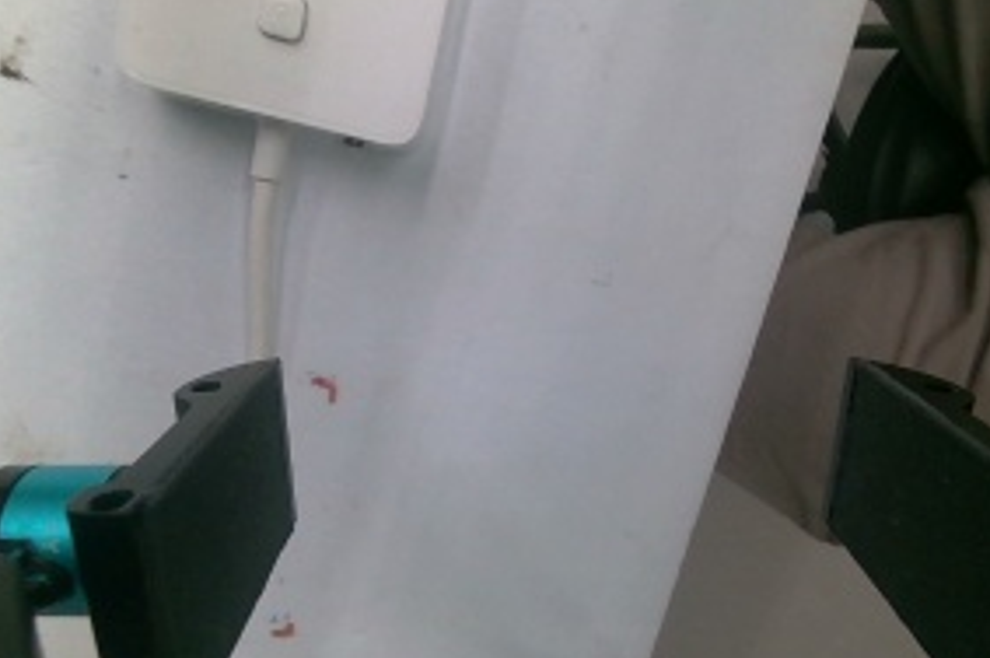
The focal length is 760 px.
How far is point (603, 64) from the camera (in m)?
0.246
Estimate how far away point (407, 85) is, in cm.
21.5
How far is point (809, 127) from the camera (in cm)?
25.7
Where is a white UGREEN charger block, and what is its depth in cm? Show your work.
Pixel: (299, 50)
Opposite edges: (124, 61), (432, 61)
Apparent size = 432 - 124 = 308 px
Real size ~ 8.4 cm
Distance from the camera = focal length * real size / apparent size = 760 * 8.4 / 308 = 20.7 cm
